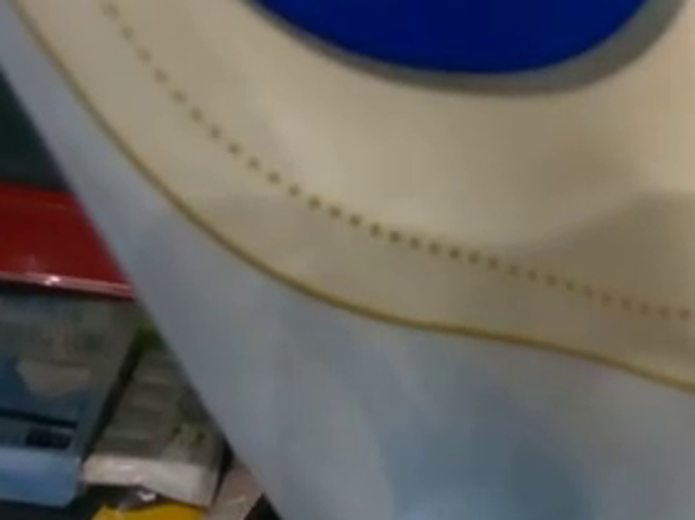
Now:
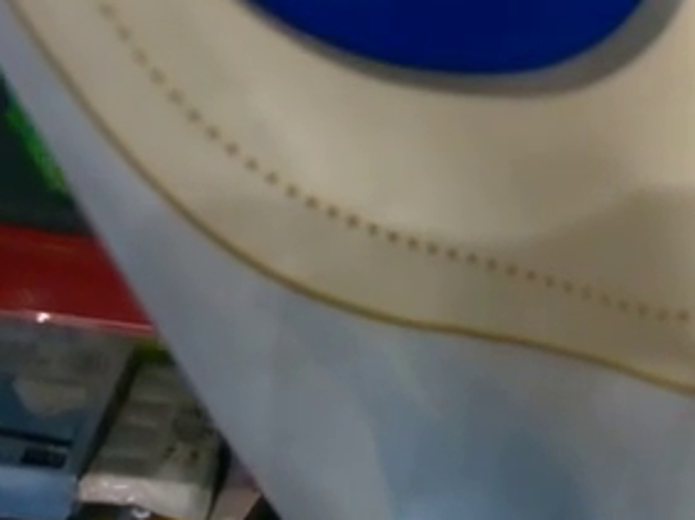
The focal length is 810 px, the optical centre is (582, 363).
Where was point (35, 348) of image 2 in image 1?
[39, 330]
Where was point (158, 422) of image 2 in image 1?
[163, 404]
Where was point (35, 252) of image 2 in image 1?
[37, 212]
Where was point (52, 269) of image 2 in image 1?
[55, 231]
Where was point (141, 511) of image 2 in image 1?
[147, 492]
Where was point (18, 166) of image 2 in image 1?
[18, 125]
